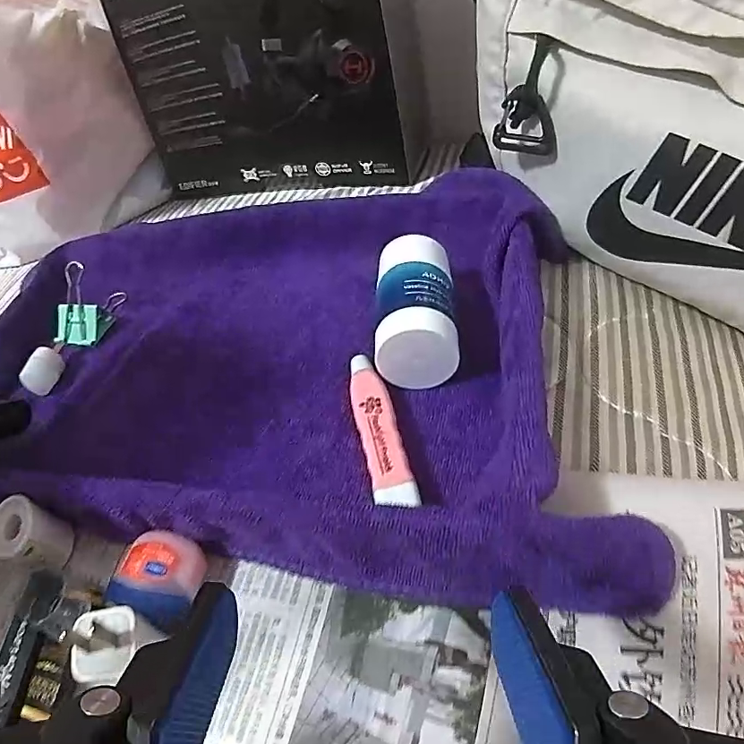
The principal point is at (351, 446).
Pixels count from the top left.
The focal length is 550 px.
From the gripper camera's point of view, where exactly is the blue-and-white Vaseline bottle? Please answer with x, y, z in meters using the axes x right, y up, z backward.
(0.021, 0.047, -0.219)

